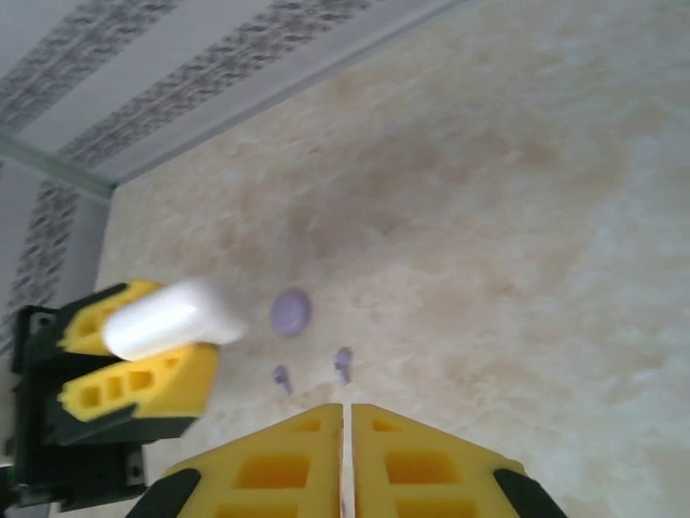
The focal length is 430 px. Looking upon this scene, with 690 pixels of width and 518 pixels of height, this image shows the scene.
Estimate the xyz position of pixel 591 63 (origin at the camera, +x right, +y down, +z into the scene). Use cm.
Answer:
(23.0, -18.7, 39.1)

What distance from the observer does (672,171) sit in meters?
0.330

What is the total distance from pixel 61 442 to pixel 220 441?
352 mm

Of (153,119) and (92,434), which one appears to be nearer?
(92,434)

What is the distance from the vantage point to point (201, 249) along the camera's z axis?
63.4 cm

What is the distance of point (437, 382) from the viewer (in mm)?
383

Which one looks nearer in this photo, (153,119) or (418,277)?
(418,277)

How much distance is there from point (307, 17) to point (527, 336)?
471mm

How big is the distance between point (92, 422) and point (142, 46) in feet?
1.902

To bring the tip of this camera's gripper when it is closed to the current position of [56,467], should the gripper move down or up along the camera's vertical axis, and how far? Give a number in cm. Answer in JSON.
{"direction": "down", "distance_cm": 5.5}

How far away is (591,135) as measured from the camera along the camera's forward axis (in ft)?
1.221

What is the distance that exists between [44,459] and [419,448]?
0.626 ft

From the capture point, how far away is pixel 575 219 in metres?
0.359

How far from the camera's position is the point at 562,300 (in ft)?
1.136

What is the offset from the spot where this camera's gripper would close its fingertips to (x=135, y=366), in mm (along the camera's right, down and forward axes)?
(-91, 9, 87)

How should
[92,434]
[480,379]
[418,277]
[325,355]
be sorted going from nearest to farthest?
[92,434] → [480,379] → [418,277] → [325,355]

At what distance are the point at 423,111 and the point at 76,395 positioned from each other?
1.416 feet

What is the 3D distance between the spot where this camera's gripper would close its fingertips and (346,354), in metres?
0.352

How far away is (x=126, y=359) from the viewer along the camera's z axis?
0.591ft

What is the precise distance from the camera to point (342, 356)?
44.0 centimetres

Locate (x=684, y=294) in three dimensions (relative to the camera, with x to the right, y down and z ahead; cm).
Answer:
(24.5, 2.2, 30.4)

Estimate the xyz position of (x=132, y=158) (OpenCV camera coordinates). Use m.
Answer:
(-0.416, -0.206, 0.823)

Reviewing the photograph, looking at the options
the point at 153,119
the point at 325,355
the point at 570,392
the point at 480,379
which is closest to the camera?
the point at 570,392

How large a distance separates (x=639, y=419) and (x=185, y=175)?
2.269 ft

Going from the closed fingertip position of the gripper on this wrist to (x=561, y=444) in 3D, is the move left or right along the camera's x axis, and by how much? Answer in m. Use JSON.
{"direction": "right", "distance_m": 0.162}

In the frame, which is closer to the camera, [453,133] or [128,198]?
[453,133]

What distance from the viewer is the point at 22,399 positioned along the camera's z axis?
0.190m
